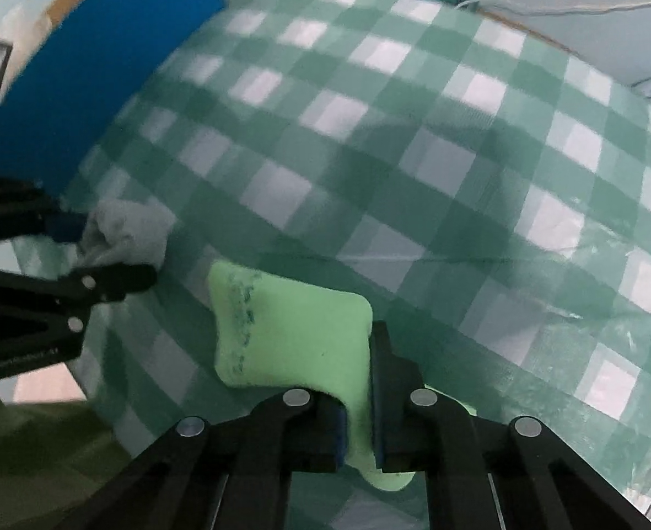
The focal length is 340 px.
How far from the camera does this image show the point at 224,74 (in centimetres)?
22.3

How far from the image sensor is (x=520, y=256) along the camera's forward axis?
0.472 ft

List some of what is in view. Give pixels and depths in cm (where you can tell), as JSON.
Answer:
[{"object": "grey towel", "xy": [130, 228], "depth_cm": 15.6}, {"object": "folded light-green cloth", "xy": [292, 330]}]

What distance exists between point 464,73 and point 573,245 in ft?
0.40

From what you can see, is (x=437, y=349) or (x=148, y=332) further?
(x=148, y=332)

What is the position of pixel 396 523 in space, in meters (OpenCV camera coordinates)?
(0.031, 0.128, 0.130)

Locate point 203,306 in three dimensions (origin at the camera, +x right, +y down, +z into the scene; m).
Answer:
(-0.068, 0.024, 0.181)

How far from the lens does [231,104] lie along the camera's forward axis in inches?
8.36

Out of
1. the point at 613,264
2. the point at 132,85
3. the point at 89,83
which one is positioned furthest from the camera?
the point at 132,85

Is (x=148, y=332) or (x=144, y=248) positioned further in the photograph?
(x=148, y=332)

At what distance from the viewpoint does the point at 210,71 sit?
0.752ft

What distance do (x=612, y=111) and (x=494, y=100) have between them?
86mm

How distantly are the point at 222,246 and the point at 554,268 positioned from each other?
0.578 feet

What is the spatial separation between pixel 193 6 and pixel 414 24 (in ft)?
0.67

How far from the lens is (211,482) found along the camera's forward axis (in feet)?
0.19

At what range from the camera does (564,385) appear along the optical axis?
0.12 m

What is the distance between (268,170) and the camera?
19.0cm

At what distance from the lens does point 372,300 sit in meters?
0.16
